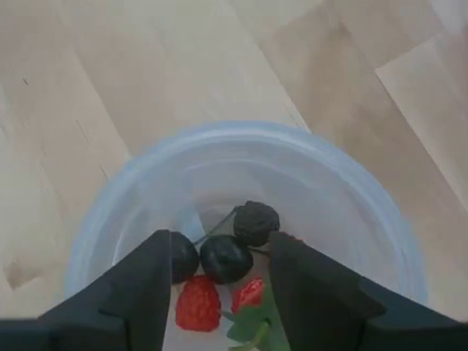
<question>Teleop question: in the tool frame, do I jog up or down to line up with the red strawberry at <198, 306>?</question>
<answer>down</answer>
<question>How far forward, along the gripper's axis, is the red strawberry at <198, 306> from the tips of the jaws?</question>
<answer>about 3.2 centimeters</answer>
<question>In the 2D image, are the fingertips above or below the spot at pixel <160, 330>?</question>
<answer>above</answer>
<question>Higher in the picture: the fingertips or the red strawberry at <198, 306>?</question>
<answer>the fingertips</answer>
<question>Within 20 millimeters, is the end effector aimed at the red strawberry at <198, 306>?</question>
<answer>no</answer>
